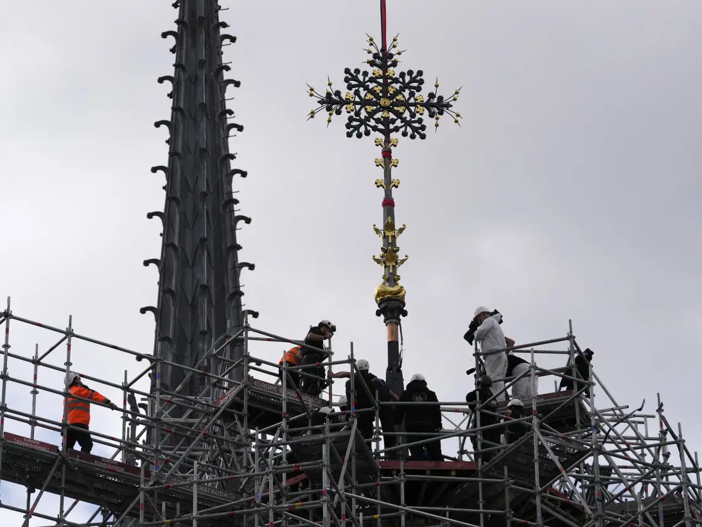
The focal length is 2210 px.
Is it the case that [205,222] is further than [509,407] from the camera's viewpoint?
Yes

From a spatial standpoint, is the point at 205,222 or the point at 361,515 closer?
the point at 361,515

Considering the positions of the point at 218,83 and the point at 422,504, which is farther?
the point at 218,83

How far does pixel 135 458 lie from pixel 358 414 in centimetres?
733

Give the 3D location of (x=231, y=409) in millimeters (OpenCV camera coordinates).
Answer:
(-2859, 3497, 52889)

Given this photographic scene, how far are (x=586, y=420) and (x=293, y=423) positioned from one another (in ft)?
23.2

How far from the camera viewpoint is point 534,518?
54.4 meters

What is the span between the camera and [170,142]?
243 ft

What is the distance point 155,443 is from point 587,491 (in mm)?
12214

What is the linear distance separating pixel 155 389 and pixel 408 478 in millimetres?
7097

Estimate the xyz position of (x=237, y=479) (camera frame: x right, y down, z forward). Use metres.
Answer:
(-2.75, 5.23, 53.51)

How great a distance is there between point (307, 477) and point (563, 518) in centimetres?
605

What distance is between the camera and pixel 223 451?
2154 inches

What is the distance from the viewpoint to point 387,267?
63.2 meters

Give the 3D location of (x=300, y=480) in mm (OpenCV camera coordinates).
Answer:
(-1192, 5160, 52600)

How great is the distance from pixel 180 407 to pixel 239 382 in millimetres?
8647

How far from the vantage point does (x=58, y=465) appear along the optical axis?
50157mm

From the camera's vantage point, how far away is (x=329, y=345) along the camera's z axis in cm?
5297

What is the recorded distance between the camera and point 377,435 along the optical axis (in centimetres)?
5247

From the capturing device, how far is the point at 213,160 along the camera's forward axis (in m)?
74.4

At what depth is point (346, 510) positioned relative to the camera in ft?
160
